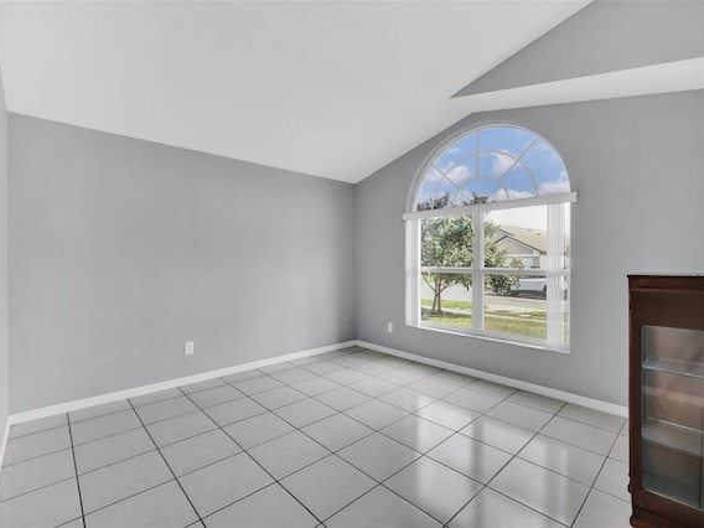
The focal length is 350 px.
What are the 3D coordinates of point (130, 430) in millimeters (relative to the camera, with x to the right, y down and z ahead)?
(-1613, 1217, 2573)

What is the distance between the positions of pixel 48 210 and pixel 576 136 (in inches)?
173

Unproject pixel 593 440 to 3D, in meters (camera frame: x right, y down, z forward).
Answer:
(1.66, 1.22, 2.43)

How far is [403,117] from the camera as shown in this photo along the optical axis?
359 cm

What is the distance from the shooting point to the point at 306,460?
7.24ft

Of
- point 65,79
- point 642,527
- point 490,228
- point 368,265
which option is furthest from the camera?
point 368,265

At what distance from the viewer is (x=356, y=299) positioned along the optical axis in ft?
16.8

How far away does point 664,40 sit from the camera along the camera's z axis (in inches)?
87.9

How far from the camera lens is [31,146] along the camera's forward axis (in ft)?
8.96

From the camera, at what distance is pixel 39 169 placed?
9.07ft

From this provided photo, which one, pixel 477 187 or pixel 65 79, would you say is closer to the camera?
pixel 65 79

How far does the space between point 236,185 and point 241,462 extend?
2.76m

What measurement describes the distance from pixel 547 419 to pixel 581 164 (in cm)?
213

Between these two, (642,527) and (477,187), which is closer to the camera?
(642,527)

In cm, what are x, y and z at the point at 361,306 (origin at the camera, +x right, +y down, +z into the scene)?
(14, 61, 504)

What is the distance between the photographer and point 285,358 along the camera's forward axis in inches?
170

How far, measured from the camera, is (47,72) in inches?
93.4

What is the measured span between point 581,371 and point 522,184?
70.2 inches

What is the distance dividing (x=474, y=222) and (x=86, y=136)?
3.72 m

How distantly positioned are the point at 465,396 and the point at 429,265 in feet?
5.41

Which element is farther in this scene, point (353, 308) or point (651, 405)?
point (353, 308)

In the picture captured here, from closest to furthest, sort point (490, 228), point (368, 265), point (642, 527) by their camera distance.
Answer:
point (642, 527) < point (490, 228) < point (368, 265)

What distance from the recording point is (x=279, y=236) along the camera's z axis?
4.25 m
